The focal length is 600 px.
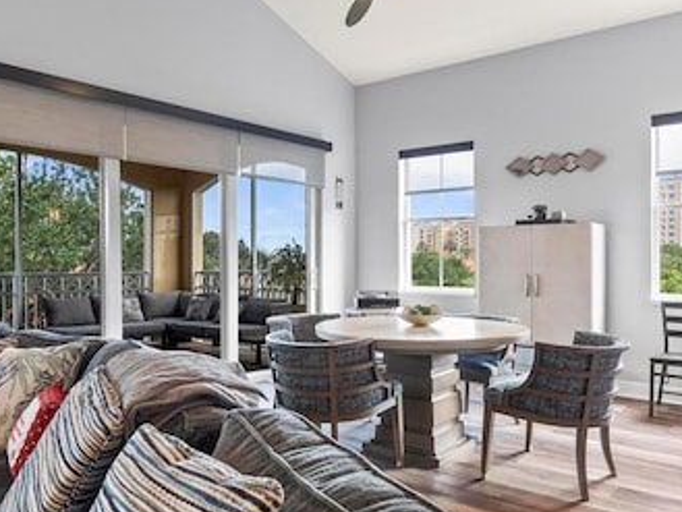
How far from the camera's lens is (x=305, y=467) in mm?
932

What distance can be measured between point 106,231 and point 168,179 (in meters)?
2.10

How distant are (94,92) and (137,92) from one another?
0.39 meters

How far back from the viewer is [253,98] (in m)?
5.38

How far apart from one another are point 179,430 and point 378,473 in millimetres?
587

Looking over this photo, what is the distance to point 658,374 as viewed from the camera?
16.1 feet

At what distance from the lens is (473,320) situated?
4.04 m

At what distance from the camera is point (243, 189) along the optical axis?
532 cm

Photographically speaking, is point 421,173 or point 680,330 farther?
point 421,173

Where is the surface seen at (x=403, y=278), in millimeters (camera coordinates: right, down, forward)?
(663, 242, 6424)

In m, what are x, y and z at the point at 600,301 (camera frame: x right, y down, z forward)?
(2.16, 0.38, 5.02)

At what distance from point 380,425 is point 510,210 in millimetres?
2828

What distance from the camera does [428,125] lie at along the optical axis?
20.4ft

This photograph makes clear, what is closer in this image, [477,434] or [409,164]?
[477,434]

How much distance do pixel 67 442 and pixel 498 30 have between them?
5.10m

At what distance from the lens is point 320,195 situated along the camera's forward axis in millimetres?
6201

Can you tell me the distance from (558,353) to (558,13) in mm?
3298

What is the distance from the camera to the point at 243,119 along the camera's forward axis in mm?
5266

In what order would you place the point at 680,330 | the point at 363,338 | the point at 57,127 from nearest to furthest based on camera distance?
1. the point at 363,338
2. the point at 57,127
3. the point at 680,330

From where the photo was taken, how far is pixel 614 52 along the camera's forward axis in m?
5.12

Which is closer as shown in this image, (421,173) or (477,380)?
(477,380)

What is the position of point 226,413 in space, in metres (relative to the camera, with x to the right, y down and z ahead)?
(-0.25, 0.35, 1.34)

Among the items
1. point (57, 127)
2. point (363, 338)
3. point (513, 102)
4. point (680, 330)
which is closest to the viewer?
point (363, 338)
